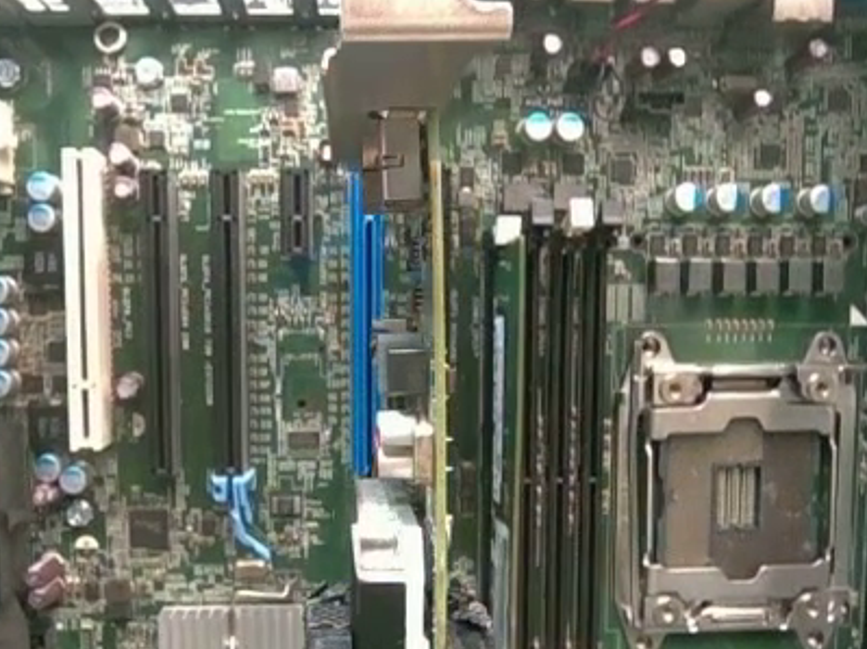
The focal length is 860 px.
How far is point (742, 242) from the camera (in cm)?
26.1
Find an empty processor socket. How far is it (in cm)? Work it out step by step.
Location: (735, 495)
Edges: (735, 365), (735, 630)
Apparent size = 630 - 365 = 265 px
True size ~ 8.3 cm
Depth = focal length * true size / apparent size = 860 * 8.3 / 265 = 26.9 cm
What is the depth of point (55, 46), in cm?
25.0
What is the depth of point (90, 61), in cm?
25.1
